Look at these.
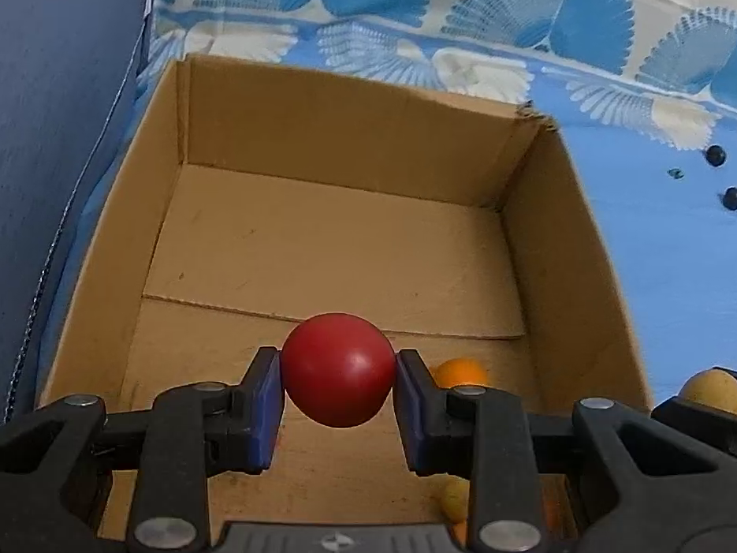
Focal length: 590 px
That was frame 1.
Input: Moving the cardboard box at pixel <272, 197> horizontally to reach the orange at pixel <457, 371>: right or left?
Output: right
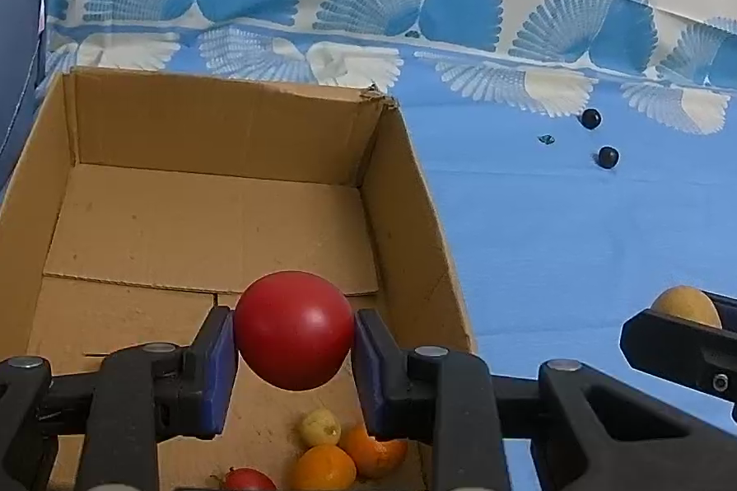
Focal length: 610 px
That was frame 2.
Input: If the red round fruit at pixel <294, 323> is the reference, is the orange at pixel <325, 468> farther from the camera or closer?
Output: farther
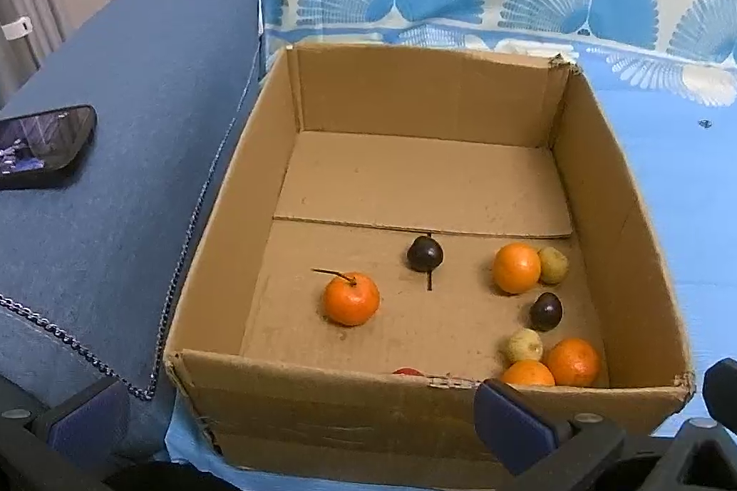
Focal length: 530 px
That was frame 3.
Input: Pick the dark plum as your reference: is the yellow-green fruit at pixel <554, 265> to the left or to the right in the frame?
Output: right
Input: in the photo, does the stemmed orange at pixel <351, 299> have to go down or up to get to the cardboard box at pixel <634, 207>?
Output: up
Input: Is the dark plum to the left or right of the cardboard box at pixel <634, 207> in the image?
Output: left
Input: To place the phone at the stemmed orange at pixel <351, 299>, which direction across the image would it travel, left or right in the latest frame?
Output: right
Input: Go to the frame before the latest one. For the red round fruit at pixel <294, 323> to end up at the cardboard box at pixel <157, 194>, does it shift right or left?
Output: left
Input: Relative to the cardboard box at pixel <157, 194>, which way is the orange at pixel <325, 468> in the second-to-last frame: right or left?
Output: right
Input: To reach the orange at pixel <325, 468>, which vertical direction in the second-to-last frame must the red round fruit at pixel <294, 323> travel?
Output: down
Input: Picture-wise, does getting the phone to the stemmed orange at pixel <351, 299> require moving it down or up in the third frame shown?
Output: down
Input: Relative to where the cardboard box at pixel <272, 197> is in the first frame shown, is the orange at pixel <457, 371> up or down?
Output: down
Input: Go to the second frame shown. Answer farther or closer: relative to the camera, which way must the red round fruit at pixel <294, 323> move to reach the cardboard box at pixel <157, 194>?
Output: farther
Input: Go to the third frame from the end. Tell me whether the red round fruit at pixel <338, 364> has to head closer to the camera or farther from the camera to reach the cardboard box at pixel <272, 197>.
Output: farther
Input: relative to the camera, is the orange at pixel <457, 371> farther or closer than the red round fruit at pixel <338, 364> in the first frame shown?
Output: farther
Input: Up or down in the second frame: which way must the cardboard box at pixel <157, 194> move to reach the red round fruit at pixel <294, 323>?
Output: down
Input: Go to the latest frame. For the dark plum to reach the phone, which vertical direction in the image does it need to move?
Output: up
